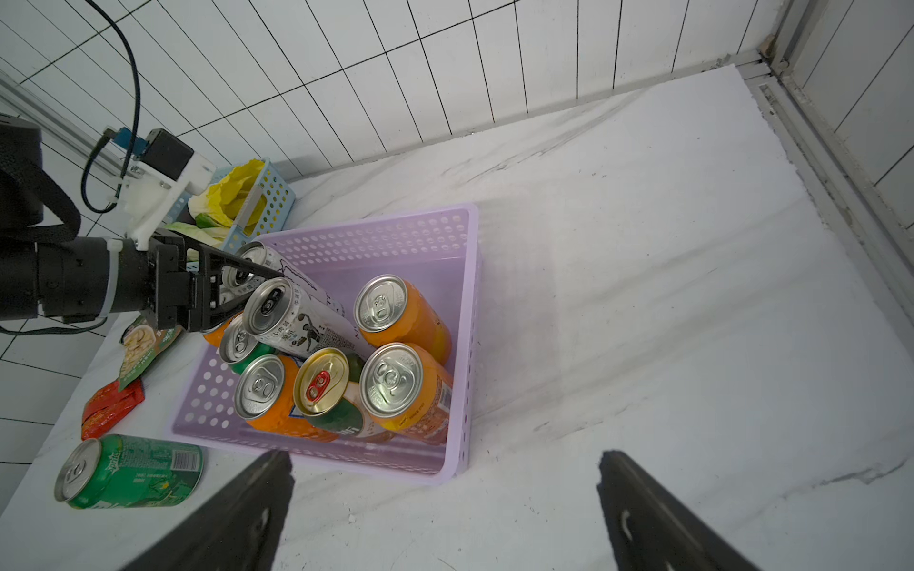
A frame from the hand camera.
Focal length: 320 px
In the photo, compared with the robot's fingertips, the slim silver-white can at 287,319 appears higher.
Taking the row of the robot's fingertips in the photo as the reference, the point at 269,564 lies below it.
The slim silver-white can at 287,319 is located 23.3 centimetres from the end effector's fingertips.
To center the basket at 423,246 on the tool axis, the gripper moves 3.0 centimetres to the left and 5.7 centimetres down.
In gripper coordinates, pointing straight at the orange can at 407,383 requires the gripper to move down.
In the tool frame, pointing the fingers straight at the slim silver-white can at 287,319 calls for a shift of 14.0 centimetres to the left and 6.3 centimetres down.
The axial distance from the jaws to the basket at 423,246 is 33.5 centimetres.
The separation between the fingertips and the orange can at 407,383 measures 15.2 centimetres.
